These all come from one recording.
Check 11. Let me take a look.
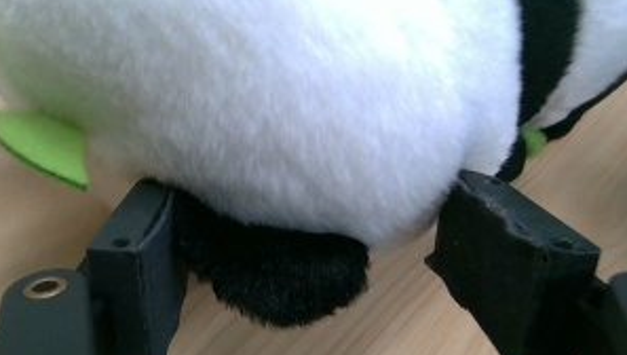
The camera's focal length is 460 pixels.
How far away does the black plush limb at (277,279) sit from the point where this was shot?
8.7 centimetres.
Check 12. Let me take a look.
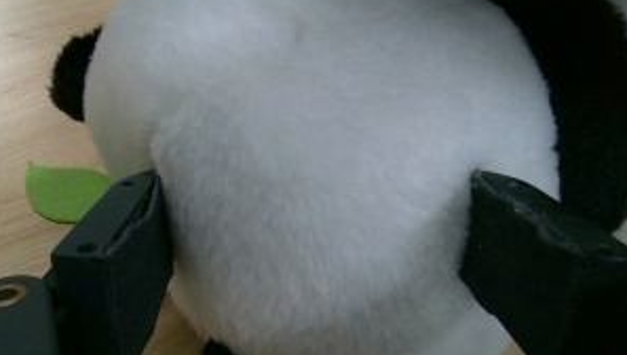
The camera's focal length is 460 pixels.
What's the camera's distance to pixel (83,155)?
18.0 centimetres.
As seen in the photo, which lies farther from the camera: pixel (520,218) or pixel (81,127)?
Pixel (81,127).
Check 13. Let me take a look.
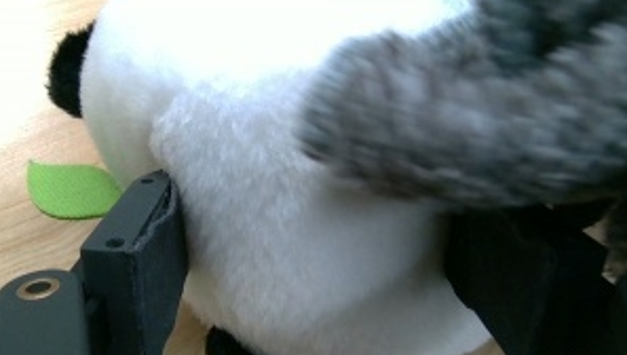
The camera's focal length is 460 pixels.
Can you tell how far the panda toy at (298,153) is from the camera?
8.0 centimetres.
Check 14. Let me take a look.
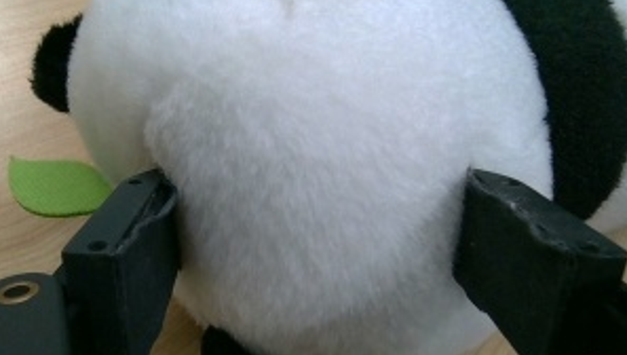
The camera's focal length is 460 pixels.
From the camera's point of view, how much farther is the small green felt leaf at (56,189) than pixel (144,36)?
7.0 centimetres.
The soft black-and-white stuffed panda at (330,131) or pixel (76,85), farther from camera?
Pixel (76,85).
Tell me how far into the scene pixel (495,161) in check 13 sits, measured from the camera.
8.3 centimetres.
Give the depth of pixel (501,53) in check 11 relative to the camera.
11.4 centimetres.
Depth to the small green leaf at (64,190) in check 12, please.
16.7 centimetres.
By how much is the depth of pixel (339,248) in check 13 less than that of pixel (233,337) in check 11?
5.8 centimetres.
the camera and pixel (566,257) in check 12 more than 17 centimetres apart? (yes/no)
No.
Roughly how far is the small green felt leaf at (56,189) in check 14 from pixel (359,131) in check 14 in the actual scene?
12.9 centimetres.
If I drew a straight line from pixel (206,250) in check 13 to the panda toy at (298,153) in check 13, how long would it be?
2.9 centimetres.
